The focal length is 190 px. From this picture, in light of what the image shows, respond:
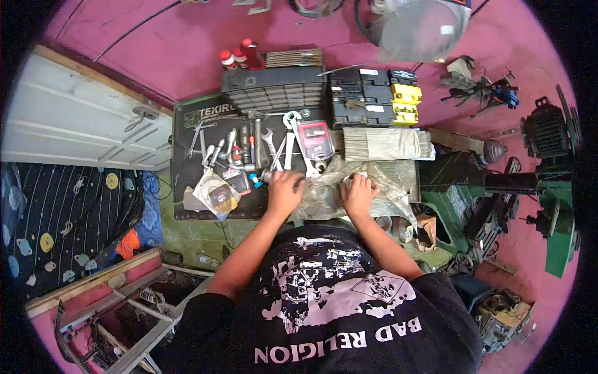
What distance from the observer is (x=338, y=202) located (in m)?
0.663

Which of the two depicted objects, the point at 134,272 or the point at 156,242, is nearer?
the point at 134,272

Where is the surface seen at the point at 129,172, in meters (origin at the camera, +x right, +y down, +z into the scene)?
(-1.546, -0.141, 1.308)

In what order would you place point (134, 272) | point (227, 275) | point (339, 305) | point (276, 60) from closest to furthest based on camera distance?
point (339, 305) → point (227, 275) → point (276, 60) → point (134, 272)

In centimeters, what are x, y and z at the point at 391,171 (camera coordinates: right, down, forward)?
(37.0, -6.2, 65.8)

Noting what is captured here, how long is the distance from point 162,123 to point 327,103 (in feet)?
2.503

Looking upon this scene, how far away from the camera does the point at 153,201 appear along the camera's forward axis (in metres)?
1.504

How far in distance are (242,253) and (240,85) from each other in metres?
0.456

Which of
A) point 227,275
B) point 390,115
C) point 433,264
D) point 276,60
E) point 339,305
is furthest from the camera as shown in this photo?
point 433,264

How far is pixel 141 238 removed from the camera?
1.439 metres

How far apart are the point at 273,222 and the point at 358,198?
25.1 centimetres

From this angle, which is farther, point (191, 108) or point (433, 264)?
point (433, 264)

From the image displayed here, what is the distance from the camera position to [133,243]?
138.5 centimetres

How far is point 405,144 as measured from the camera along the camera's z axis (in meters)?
0.583

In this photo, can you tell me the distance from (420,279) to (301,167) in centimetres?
51.2

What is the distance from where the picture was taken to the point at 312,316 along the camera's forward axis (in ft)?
0.717

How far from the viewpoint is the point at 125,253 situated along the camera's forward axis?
136.2 centimetres

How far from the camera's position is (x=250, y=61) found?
0.449 metres

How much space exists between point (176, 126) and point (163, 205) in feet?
3.746

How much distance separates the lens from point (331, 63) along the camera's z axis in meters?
0.585

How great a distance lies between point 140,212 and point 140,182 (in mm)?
290

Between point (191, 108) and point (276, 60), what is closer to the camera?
point (276, 60)

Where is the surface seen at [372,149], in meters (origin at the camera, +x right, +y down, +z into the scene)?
(0.259, -0.128, 0.588)
